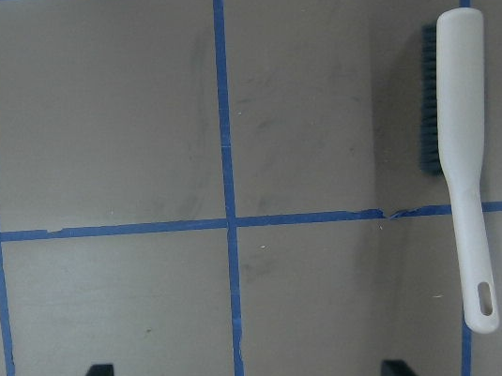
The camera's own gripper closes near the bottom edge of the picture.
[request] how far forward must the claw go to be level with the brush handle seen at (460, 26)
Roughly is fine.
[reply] approximately 23 cm
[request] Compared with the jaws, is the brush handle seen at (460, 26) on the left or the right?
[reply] right
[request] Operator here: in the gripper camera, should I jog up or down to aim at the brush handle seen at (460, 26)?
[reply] up
